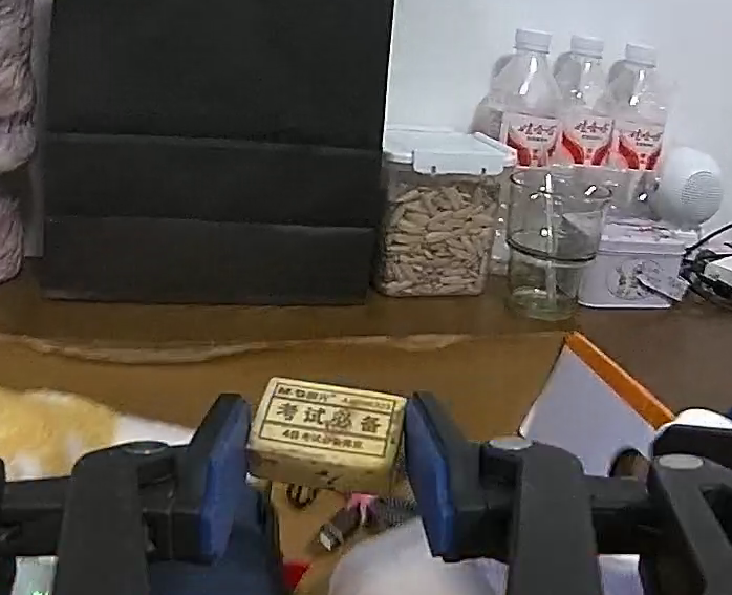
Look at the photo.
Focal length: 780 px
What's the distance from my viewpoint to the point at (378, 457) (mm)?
135 millimeters.
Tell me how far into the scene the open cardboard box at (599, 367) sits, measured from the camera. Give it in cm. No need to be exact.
40 centimeters.
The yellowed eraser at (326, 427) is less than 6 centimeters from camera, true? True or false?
False.
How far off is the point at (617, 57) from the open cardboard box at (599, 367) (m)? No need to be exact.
0.46 meters.
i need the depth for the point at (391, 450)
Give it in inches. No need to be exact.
5 inches.
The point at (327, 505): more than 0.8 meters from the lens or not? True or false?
False.
